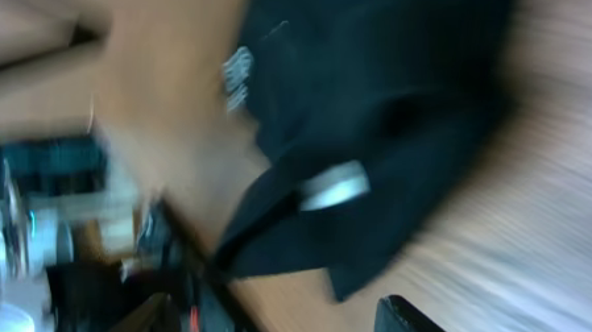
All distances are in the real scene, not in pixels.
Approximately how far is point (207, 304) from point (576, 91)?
0.37 meters

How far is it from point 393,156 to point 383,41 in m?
0.06

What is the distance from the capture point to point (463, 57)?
209 mm

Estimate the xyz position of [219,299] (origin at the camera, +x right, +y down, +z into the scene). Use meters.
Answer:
(-0.076, 0.133, 0.423)

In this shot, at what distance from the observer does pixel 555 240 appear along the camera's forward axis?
0.20 m

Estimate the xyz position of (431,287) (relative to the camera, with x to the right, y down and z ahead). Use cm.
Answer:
(8.0, 7.2, 25.8)

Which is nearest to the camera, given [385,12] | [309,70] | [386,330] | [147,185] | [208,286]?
[386,330]

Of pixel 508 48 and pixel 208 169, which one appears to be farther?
pixel 208 169

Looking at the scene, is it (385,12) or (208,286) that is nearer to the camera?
(385,12)

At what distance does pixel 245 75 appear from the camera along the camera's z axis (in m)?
0.32

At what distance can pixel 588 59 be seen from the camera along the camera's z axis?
18.8 centimetres

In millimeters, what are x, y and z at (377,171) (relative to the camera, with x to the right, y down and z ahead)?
(45, 3, 242)

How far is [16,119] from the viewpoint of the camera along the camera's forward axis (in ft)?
2.65

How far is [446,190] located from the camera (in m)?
0.24

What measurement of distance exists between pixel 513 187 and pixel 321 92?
0.12 metres

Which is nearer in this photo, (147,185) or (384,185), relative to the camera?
(384,185)

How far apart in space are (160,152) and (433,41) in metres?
0.46

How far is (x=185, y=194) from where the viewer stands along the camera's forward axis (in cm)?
53.0

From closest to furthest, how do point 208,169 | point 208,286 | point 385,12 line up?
point 385,12
point 208,286
point 208,169

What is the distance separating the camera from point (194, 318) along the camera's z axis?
46.0cm

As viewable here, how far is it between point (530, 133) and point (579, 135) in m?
0.02

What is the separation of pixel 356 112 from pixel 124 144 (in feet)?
1.88

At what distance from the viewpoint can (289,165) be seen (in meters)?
0.28
